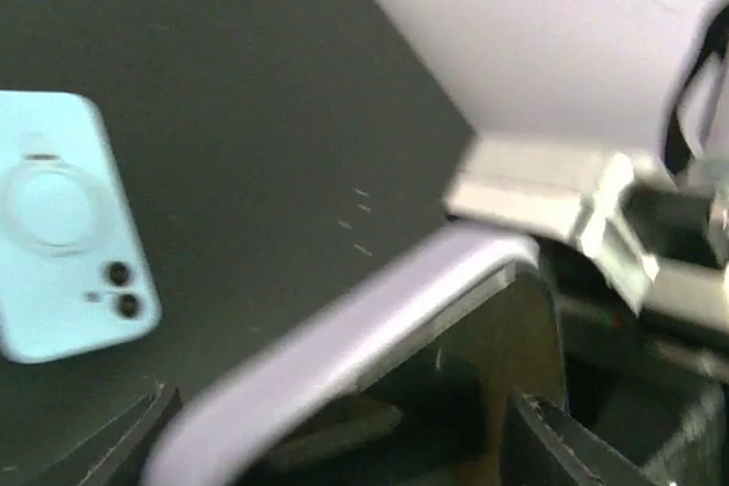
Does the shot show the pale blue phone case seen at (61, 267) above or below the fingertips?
above
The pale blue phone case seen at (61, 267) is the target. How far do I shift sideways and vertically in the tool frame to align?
left by 144 mm / down by 81 mm
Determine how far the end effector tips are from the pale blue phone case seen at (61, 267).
250 mm
